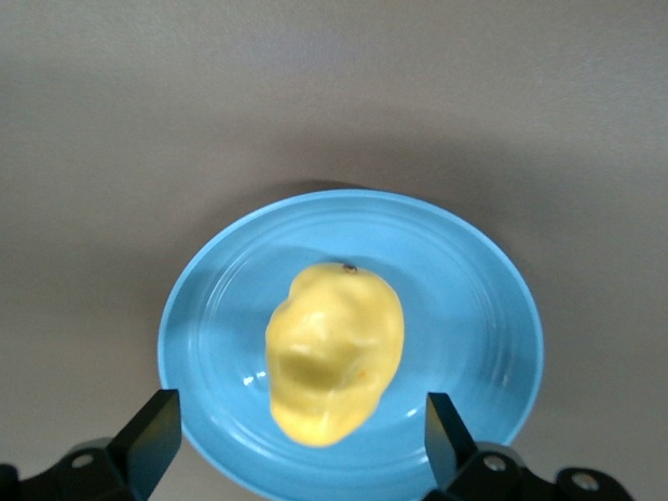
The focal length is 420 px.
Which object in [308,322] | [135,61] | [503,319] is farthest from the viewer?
[503,319]

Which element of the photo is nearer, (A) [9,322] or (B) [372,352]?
(B) [372,352]

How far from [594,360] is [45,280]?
32.5 cm

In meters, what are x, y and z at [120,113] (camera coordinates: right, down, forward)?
(-0.105, -0.067, 0.203)

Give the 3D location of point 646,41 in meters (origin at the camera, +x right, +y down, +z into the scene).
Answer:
(0.144, -0.096, 0.190)

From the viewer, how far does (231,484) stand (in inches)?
11.36

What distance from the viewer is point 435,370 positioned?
24.6 centimetres

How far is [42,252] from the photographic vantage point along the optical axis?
0.751 ft

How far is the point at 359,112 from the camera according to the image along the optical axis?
0.202 metres

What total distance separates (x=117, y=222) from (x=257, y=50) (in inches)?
4.57

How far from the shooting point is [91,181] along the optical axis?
0.215 m

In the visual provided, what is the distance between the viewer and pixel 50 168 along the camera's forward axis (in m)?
0.213

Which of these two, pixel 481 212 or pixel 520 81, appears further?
pixel 481 212

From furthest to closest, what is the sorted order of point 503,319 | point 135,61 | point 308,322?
point 503,319
point 135,61
point 308,322

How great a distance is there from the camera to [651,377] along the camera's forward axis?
25.4 cm

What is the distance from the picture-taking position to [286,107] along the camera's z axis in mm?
201

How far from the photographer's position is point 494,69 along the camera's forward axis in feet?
0.639

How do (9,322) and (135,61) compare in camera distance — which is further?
(9,322)

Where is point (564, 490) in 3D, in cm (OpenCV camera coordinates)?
(5.2, 5.4, 9.3)

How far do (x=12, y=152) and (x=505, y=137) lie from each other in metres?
0.248

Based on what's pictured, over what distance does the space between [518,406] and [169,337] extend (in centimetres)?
19.1

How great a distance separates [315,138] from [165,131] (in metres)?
0.074

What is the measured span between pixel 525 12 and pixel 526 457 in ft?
0.872
